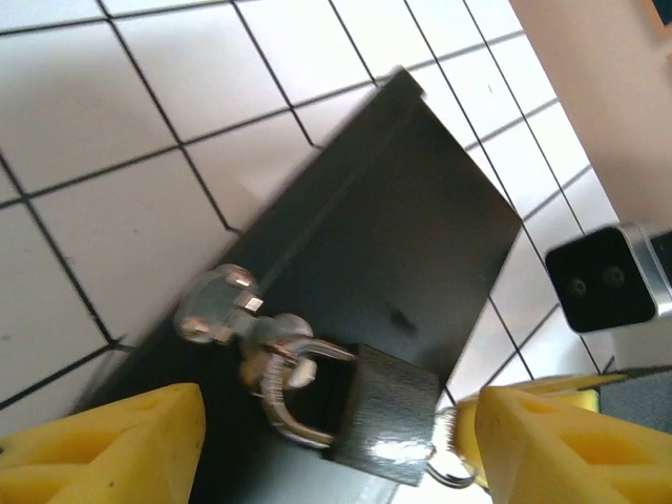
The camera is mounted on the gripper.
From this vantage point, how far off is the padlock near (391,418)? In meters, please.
0.119m from the camera.
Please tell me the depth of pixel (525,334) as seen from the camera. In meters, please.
That's 0.426m.
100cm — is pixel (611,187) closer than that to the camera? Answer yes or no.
Yes
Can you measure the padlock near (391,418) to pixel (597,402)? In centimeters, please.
About 5.9cm.
